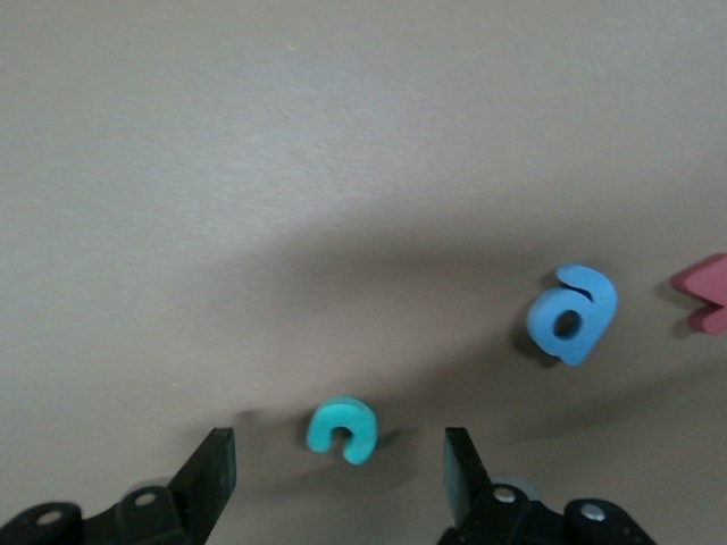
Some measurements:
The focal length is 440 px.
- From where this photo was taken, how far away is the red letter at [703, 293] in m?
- 0.152 m
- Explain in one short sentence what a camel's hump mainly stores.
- A camel's hump mainly stores fat, which the animal can use for energy.
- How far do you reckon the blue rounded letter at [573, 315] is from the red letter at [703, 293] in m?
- 0.045 m
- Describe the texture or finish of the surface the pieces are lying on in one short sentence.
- It is a plain greyish surface with a fine, slightly grainy texture and a soft sheen.
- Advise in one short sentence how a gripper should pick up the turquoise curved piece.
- Close the jaws gently around its outer sides, keeping them just above the surface.
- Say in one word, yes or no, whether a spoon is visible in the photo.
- No
